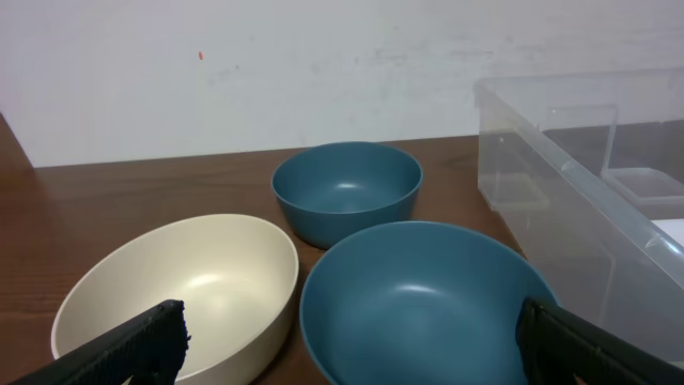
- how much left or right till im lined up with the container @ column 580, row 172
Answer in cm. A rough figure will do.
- right 15 cm
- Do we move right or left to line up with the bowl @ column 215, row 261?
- left
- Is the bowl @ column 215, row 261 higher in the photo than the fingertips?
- yes
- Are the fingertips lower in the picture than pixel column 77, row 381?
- no
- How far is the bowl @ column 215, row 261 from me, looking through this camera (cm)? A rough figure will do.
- 33 cm
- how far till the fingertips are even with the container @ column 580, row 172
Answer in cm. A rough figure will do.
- 13 cm
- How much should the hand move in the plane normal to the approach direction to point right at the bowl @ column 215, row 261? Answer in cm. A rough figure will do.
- left 12 cm, down 13 cm
